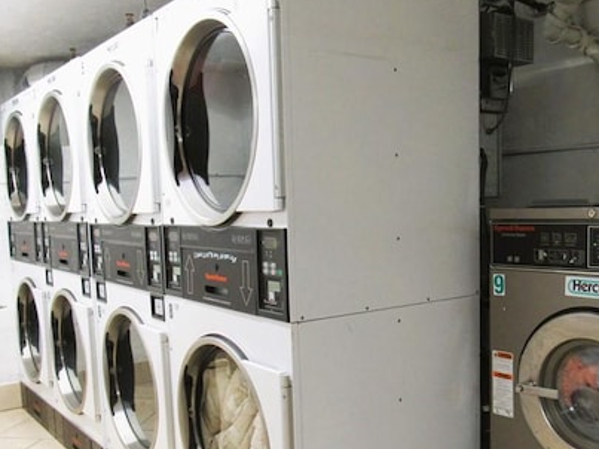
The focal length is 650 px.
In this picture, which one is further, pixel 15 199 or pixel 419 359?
pixel 15 199

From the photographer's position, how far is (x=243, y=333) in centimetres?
202

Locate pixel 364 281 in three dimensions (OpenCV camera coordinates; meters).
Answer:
(0.20, 0.17, 1.94)

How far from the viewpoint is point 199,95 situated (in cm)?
243

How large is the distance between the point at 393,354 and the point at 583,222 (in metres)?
0.69

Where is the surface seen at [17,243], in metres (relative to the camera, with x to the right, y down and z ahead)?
(-1.86, 0.13, 4.43)

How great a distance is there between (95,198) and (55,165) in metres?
0.84

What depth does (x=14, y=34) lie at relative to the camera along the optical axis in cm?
404

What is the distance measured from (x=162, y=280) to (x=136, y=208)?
0.34m

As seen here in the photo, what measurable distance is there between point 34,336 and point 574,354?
3605mm

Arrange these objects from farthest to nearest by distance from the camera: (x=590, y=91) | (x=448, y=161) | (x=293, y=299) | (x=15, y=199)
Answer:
(x=15, y=199) > (x=590, y=91) > (x=448, y=161) > (x=293, y=299)

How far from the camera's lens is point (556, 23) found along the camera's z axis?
249 cm

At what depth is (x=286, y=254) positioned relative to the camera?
1.81m

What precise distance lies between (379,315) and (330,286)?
0.70 ft

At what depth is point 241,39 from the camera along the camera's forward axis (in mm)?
1936

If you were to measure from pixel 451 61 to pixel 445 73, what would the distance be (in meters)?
0.05

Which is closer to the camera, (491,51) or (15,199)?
(491,51)

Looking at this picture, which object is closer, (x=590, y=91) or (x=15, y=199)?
(x=590, y=91)

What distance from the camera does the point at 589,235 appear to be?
1770mm

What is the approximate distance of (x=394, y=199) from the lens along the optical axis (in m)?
2.03

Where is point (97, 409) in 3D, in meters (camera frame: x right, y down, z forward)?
(-0.98, 0.90, 3.16)

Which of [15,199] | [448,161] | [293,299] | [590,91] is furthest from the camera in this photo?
[15,199]

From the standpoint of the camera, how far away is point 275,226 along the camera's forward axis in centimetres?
186
